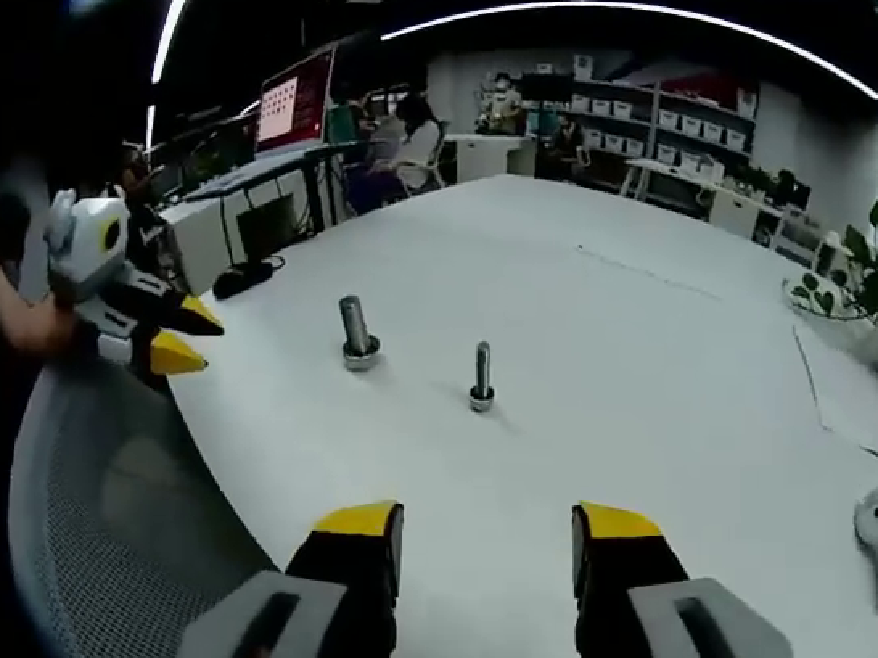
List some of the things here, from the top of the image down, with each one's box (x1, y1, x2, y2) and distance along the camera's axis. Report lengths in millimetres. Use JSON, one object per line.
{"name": "computer monitor", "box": [256, 48, 334, 154], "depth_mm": 562}
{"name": "white storage bin", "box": [613, 101, 632, 121], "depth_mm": 3760}
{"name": "white storage bin", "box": [682, 116, 703, 137], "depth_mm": 3233}
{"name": "white storage bin", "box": [703, 122, 724, 143], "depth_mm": 3058}
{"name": "white storage bin", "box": [584, 129, 603, 148], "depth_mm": 4261}
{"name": "white storage bin", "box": [656, 145, 677, 166], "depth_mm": 3712}
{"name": "white storage bin", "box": [680, 151, 701, 175], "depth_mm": 2306}
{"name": "metal bolt", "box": [339, 296, 370, 356], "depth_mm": 288}
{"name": "metal bolt", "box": [470, 341, 495, 412], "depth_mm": 260}

